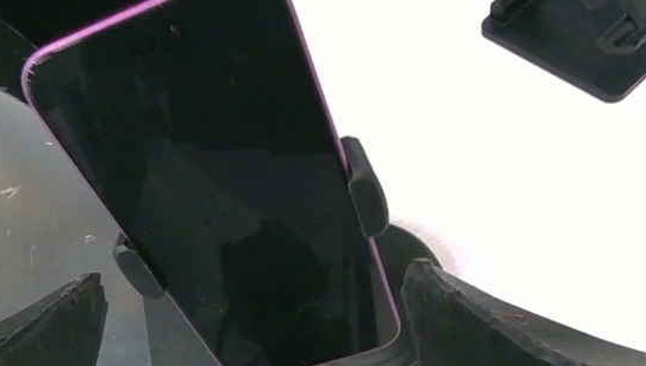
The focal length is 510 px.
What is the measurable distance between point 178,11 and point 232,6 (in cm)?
1.2

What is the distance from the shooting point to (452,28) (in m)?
0.443

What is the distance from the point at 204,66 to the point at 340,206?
5.6 cm

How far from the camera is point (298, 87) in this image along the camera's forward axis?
12.8 centimetres

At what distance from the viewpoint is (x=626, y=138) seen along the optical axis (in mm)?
360

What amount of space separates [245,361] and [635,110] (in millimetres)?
317

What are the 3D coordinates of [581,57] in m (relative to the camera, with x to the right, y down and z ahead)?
(0.179, -0.087, 0.387)

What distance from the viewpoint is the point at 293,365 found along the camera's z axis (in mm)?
188

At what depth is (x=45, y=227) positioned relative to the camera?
48.5cm

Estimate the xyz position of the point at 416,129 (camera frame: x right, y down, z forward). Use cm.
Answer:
(7.0, -4.1, 40.9)

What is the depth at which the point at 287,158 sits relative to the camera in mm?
139

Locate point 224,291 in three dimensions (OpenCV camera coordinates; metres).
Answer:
(-0.032, 0.036, 0.164)

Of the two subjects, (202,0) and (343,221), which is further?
(343,221)

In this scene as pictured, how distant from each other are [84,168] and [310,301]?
8.4cm

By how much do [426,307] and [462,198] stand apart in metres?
0.249

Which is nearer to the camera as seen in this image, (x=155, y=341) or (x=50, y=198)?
(x=155, y=341)

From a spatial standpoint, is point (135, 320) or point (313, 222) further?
point (135, 320)

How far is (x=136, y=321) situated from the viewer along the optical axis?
1.322 ft

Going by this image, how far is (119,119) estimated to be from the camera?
125mm

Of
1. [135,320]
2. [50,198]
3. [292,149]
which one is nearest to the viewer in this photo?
[292,149]

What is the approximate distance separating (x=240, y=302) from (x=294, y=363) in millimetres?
37

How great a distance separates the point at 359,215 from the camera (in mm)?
154

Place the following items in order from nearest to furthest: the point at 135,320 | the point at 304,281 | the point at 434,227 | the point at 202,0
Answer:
the point at 202,0
the point at 304,281
the point at 434,227
the point at 135,320
